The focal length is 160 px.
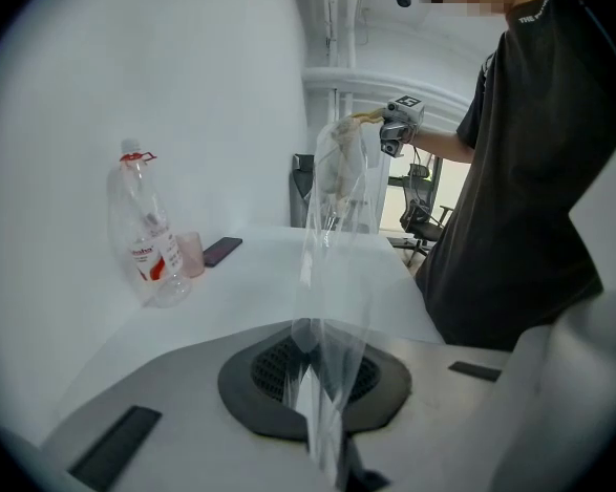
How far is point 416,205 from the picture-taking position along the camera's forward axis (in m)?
1.790

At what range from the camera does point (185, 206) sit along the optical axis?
339 millimetres

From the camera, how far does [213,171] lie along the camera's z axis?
1.382 feet

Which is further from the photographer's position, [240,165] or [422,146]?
[240,165]

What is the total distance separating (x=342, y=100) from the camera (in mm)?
1518

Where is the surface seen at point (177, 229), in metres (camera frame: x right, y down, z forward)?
(-0.321, -0.040, 0.325)

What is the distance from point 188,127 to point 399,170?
2.828 meters

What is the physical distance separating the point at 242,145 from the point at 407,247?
246.7cm

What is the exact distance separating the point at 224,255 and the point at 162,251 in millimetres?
216

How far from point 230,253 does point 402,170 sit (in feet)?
9.261

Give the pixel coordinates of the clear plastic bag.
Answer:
[337, 278]

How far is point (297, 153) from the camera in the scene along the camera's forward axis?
1470 mm

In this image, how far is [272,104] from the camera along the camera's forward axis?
72.2 cm

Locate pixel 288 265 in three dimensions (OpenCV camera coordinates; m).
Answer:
(-0.053, 0.053, 0.417)

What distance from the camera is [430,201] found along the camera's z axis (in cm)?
213.9

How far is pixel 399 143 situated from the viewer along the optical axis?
32.6 cm

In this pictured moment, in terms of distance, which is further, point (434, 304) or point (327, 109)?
point (327, 109)

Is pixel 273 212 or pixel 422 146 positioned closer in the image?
pixel 422 146
